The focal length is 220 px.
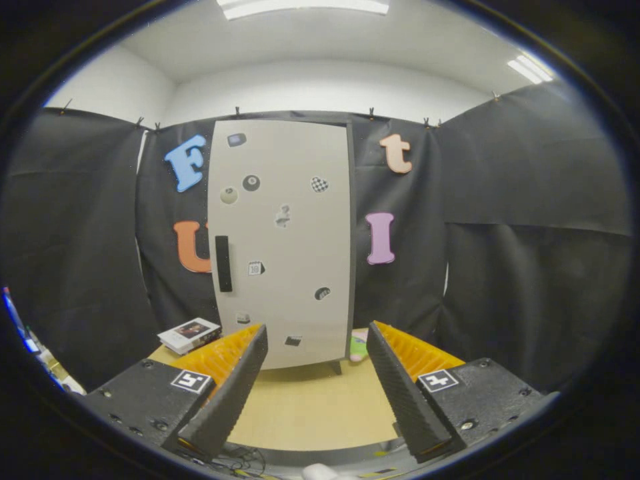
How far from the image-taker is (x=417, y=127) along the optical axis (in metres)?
1.113

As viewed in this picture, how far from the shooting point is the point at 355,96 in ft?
3.584

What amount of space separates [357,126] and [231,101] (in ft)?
2.842

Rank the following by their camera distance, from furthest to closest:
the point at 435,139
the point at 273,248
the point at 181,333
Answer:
the point at 435,139 > the point at 181,333 > the point at 273,248

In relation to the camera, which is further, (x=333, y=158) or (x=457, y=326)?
(x=457, y=326)

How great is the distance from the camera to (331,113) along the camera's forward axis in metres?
1.076

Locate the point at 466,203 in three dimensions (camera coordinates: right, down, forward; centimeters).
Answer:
(79.2, -23.0, 94.4)

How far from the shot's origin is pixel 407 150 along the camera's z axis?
111.5 cm

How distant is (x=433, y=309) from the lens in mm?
1125

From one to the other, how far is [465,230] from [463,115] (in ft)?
2.559

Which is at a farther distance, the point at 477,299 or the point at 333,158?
the point at 477,299

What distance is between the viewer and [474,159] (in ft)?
2.710

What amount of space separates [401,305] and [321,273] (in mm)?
826

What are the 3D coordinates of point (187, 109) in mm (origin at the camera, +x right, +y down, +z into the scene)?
(-940, -1093, 1016)

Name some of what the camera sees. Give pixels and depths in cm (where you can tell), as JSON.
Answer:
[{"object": "table", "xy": [312, 407]}, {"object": "small white box", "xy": [189, 335], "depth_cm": 68.7}, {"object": "black vertical handle", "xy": [223, 263]}, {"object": "tall white shoe cabinet", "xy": [286, 240], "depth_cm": 51.9}]

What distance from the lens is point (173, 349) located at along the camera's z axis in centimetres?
57.7

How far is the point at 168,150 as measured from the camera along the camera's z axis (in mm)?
952

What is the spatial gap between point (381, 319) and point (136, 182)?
175.2 centimetres
